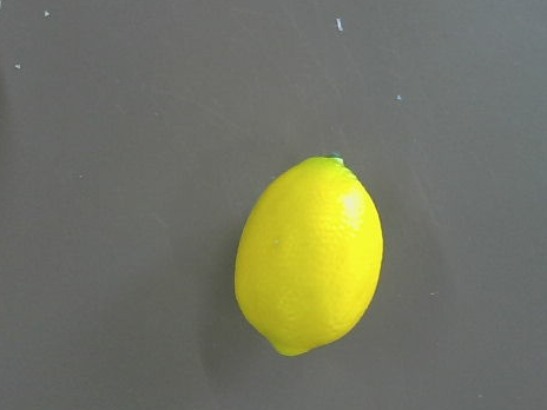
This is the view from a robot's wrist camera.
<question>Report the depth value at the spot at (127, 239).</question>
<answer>approx. 29.0 centimetres</answer>
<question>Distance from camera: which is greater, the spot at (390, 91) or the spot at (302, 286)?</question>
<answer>the spot at (390, 91)</answer>
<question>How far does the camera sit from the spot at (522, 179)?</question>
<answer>approx. 29.8 centimetres</answer>
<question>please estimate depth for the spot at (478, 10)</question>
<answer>approx. 29.7 centimetres</answer>
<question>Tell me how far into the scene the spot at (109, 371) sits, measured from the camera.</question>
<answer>approx. 29.0 centimetres</answer>
